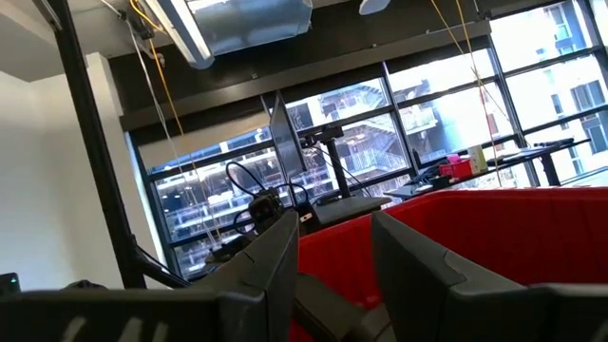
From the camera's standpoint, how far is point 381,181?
158.03 inches

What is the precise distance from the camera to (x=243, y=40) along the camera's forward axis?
323.4cm

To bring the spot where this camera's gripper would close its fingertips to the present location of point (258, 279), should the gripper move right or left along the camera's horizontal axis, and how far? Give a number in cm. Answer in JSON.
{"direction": "left", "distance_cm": 2.1}

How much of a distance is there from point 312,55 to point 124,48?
223.1cm

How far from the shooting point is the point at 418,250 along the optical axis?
0.249 ft

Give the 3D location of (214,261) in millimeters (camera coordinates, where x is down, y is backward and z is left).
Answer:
(385, -1351, 416)

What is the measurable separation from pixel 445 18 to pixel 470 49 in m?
0.55

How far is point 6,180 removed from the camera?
289.1 cm

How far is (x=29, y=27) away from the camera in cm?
292.2

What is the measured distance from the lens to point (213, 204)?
153.88 inches

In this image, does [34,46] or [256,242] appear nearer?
[256,242]

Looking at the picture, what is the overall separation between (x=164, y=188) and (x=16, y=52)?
1.97 meters

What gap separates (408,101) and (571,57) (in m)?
2.46

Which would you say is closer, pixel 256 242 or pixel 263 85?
pixel 256 242

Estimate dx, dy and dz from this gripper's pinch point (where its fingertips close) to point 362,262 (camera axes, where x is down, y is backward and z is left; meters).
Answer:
(0.150, -0.478, -0.090)

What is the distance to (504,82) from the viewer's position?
4212mm

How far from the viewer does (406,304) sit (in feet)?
0.26

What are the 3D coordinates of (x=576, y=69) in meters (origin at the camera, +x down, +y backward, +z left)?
(-1.461, -4.327, -3.753)

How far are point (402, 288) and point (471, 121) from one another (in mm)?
4704

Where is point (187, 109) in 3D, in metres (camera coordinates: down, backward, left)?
(-0.753, -3.654, 1.441)

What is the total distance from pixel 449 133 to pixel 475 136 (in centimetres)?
36.3

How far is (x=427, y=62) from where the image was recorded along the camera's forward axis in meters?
4.13

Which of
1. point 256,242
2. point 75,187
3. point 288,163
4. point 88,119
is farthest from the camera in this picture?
point 75,187

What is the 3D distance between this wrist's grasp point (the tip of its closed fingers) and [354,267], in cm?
50.7

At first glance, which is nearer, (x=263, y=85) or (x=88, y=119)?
(x=88, y=119)

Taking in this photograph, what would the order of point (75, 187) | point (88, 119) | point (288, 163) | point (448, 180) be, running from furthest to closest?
point (75, 187) > point (448, 180) > point (288, 163) > point (88, 119)

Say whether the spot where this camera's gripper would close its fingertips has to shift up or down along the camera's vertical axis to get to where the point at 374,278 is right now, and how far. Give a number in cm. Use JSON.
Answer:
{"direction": "down", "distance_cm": 18.1}
